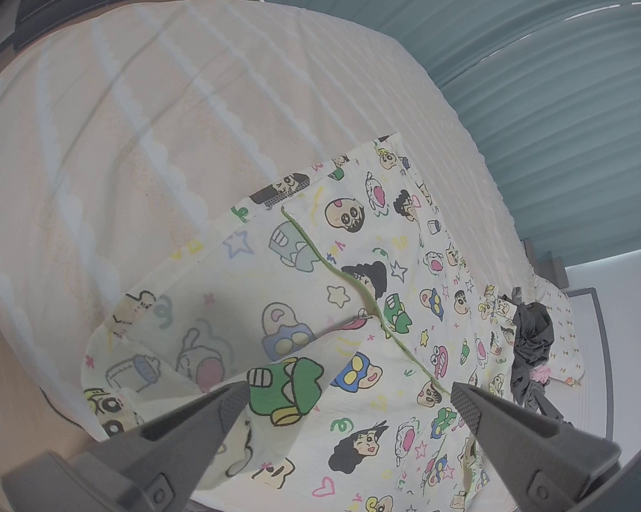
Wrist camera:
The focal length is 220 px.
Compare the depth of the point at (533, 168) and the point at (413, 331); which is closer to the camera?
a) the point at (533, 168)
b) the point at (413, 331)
b)

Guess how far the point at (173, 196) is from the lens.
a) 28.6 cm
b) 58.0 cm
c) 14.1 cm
c)

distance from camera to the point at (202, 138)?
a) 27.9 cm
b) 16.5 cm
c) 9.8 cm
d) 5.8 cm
b)

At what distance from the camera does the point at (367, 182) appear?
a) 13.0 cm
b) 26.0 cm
b)

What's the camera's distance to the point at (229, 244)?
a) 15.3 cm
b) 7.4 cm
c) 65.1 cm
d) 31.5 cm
a)

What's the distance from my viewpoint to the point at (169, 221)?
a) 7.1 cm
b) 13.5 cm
b)

